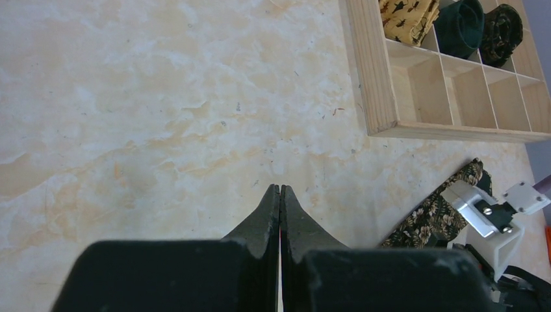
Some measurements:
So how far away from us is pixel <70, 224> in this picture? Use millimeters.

212

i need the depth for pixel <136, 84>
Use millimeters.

255

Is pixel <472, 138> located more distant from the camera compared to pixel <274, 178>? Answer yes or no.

yes

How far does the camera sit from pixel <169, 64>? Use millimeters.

273

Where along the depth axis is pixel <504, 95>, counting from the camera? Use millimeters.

505

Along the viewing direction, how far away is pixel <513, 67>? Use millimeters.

499

